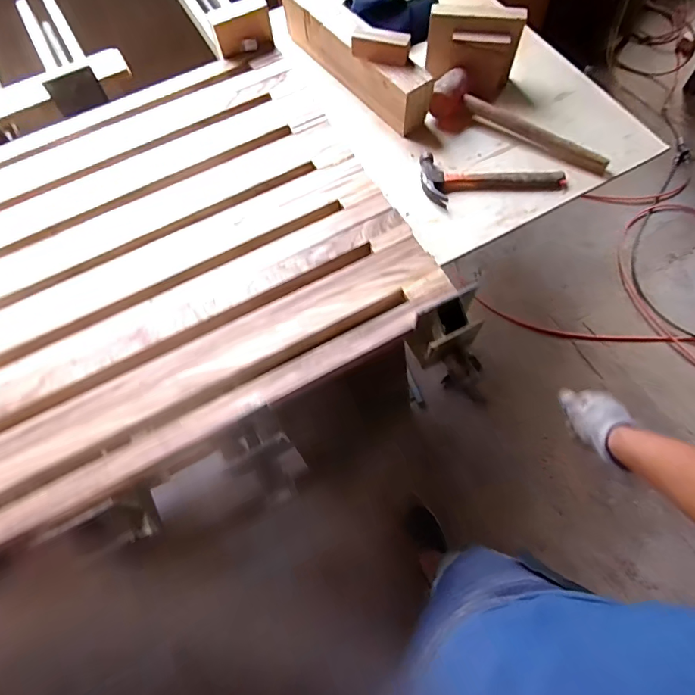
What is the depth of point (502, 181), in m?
0.876
